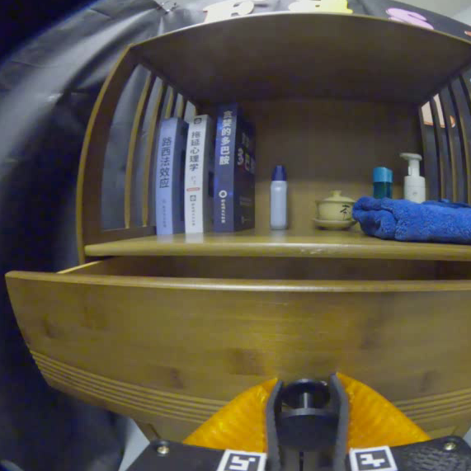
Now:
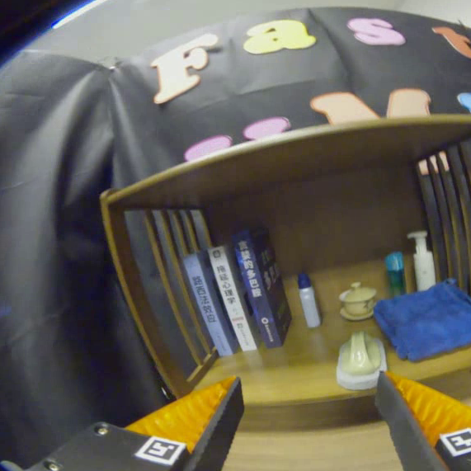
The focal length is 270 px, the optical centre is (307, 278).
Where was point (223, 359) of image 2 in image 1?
[159, 236]
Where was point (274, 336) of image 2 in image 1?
[227, 217]
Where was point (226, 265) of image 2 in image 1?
[203, 131]
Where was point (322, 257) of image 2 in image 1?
[305, 168]
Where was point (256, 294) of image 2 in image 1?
[223, 161]
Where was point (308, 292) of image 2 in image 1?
[281, 185]
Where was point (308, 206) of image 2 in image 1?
[304, 118]
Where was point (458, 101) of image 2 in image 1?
out of view
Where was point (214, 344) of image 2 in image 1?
[156, 216]
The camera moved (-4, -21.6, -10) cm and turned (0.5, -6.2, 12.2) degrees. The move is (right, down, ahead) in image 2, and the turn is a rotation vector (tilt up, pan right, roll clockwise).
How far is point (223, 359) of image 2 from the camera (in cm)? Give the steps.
In image 1: (159, 236)
Lens distortion: too large to triangulate
Depth ≈ 51.2 cm
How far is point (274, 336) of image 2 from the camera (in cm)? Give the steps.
In image 1: (227, 217)
Lens distortion: too large to triangulate
Depth ≈ 52.7 cm
